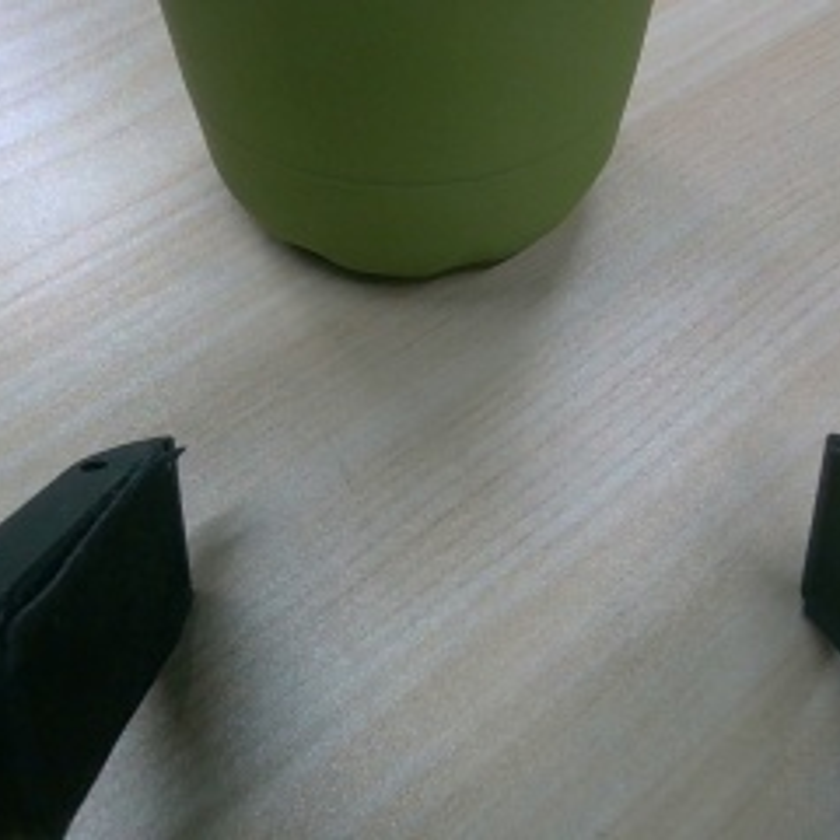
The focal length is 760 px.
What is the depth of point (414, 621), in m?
0.10
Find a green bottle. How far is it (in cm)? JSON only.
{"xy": [407, 117], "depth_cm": 9.4}
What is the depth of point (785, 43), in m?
0.16
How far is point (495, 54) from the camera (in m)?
0.09
